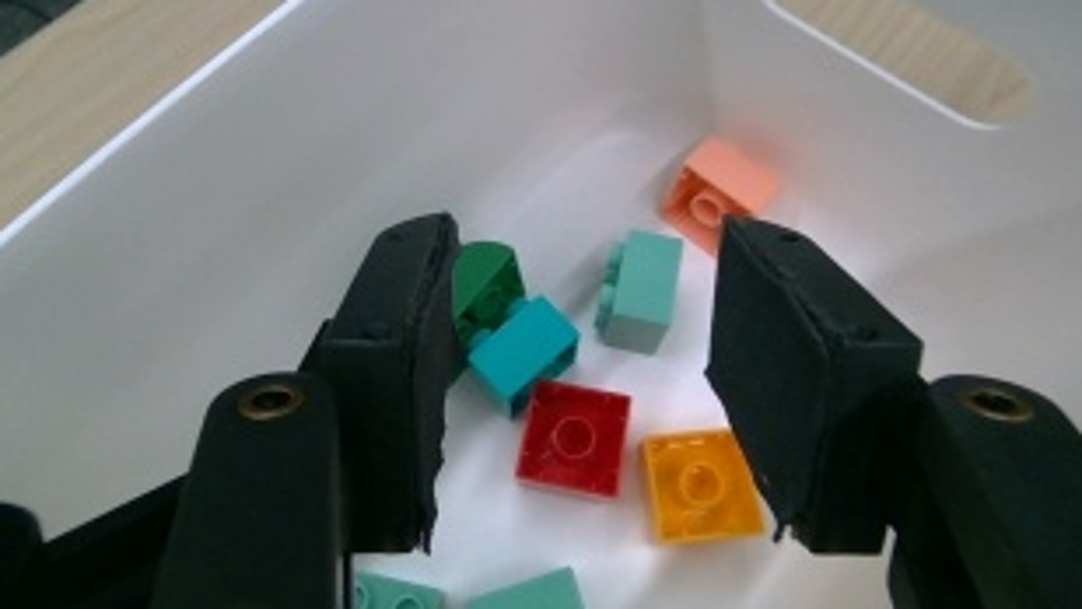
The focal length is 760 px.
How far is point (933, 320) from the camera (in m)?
0.259
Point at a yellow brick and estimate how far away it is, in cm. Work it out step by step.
Location: (702, 488)
Edge pixels: (696, 432), (709, 540)
Size in pixels = sqrt((709 - 696)**2 + (540 - 432)**2) = 109 px
Real size ~ 3.1 cm
Distance = focal length * real size / size in pixels = 760 * 3.1 / 109 = 21.6 cm
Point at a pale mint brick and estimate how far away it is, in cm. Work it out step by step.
Location: (639, 288)
Edge pixels: (629, 347), (648, 233)
Size in pixels = sqrt((648 - 629)**2 + (347 - 233)**2) = 116 px
Real size ~ 4.0 cm
Distance = focal length * real size / size in pixels = 760 * 4.0 / 116 = 26.2 cm
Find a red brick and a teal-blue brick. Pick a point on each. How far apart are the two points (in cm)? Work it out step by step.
Red brick: at (572, 439), depth ~ 23.8 cm
Teal-blue brick: at (523, 351), depth ~ 23.9 cm
Gap across the image ~ 3.1 cm
Depth gap = 23.9 - 23.8 = 0.1 cm
Distance = sqrt(gap across the image**2 + depth gap**2) = sqrt(3.1**2 + 0.1**2) = 3.1 cm
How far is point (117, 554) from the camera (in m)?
0.065
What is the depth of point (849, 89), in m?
0.235
